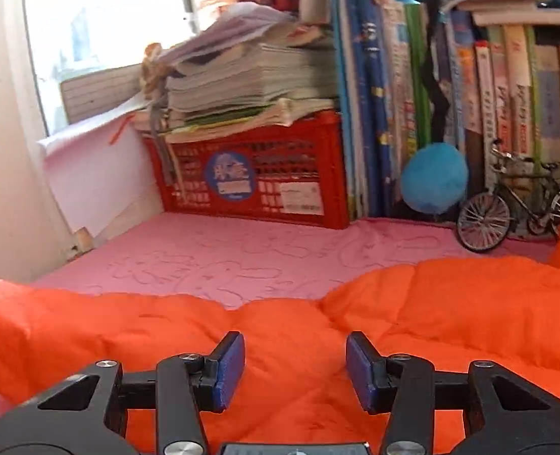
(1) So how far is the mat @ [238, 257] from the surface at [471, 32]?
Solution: Straight-line distance, the mat @ [238, 257] to the surface at [471, 32]: 0.36 meters.
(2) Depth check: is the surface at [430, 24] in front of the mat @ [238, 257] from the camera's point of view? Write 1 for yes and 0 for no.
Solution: 1
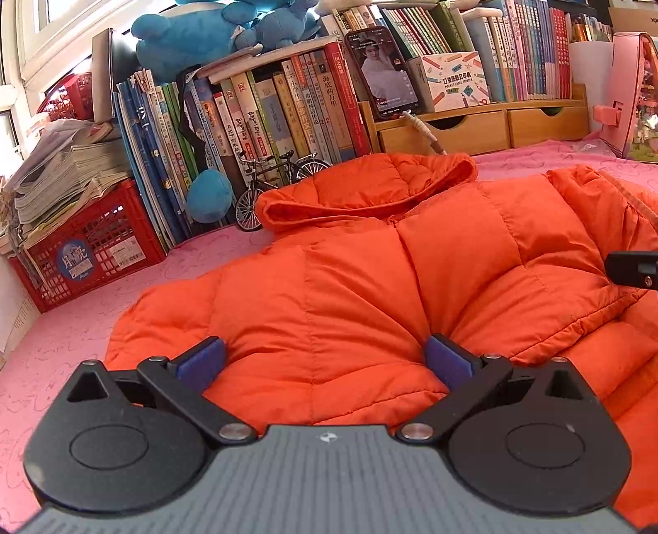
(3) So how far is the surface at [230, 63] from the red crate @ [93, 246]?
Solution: Straight-line distance, the surface at [230, 63] to the red crate @ [93, 246]: 0.36 meters.
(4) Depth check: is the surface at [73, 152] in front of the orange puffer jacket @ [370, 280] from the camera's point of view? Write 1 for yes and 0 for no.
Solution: 0
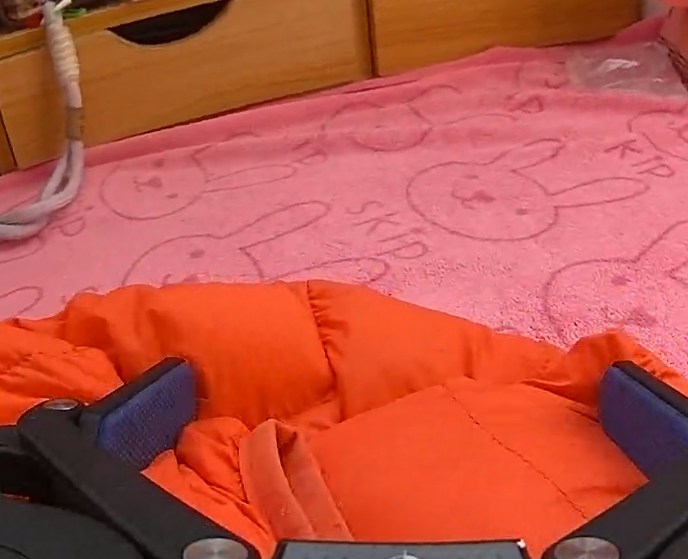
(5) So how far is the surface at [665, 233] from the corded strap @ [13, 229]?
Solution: Straight-line distance, the surface at [665, 233] to the corded strap @ [13, 229]: 0.30 meters.
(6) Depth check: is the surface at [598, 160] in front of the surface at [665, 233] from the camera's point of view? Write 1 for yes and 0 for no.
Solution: 0
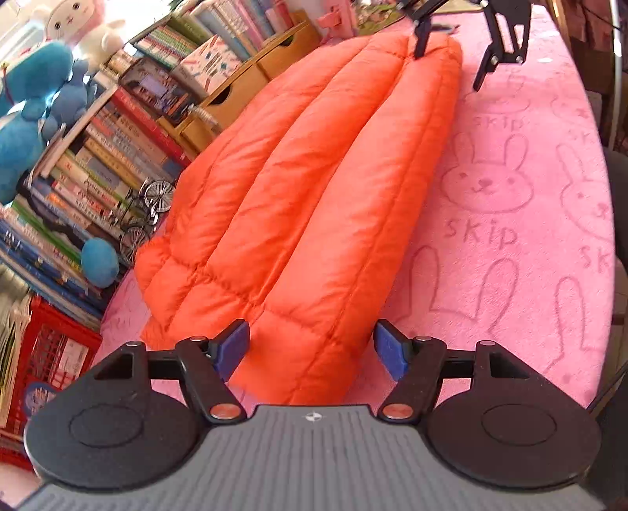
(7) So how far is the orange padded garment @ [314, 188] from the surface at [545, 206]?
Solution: Straight-line distance, the orange padded garment @ [314, 188] to the surface at [545, 206]: 0.16 meters.
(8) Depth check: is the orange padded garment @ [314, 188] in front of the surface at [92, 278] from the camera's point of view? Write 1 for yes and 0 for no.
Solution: 1
